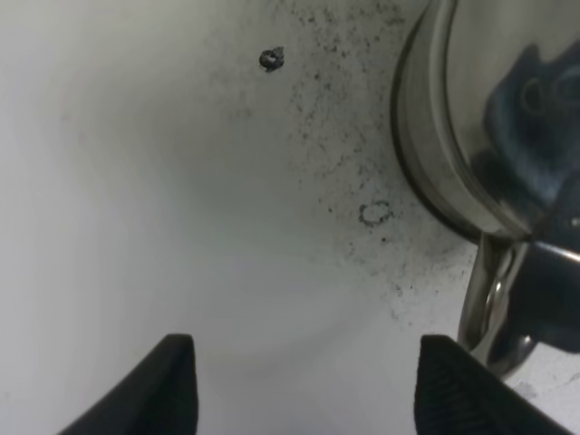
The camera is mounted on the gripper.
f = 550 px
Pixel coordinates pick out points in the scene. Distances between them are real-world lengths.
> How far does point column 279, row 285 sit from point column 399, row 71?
0.084 meters
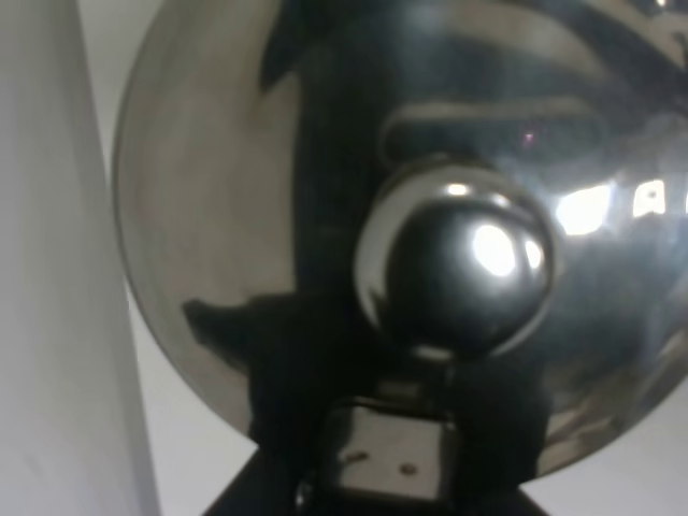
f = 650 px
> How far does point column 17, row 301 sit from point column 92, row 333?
0.040 meters
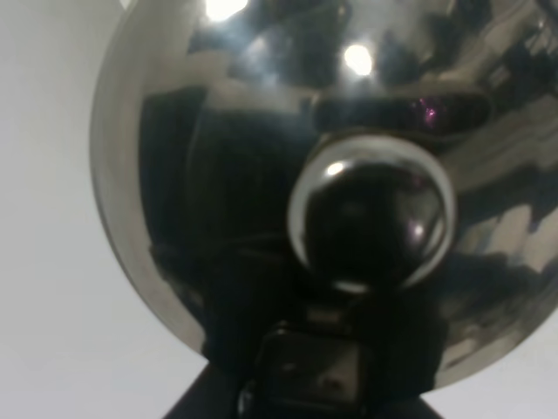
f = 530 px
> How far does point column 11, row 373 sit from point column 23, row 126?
0.177 meters
